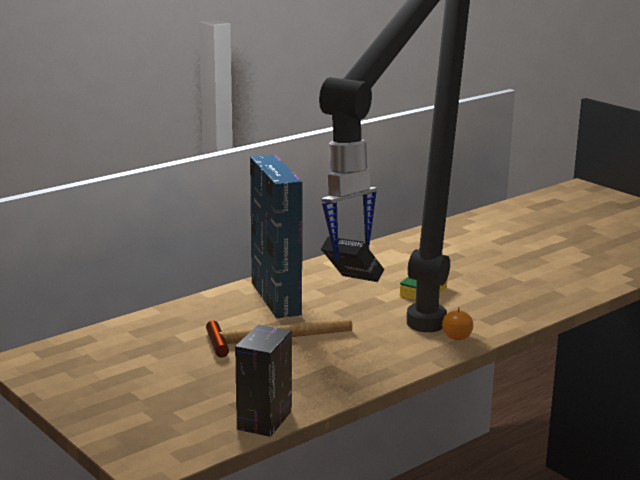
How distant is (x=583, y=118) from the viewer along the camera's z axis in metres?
3.088

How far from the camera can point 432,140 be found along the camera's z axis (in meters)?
2.139

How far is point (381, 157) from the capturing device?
300.6 cm

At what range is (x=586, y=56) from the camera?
5372 mm

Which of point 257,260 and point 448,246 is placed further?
point 448,246

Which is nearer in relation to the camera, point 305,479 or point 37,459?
point 37,459

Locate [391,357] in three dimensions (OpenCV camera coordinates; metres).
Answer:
(0.135, 0.222, 2.123)

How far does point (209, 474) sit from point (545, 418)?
2226 millimetres

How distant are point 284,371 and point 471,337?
49.2cm

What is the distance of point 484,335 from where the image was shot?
2215 mm

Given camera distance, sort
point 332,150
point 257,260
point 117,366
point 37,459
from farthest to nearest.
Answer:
1. point 37,459
2. point 257,260
3. point 117,366
4. point 332,150

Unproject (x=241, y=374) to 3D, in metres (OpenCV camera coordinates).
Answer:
(-0.128, 0.219, 1.830)

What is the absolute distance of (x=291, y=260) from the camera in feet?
7.348

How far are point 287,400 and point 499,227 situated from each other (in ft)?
3.460

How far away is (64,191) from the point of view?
241.5cm

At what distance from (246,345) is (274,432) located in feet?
0.529

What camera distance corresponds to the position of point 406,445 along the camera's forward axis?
343.5 cm
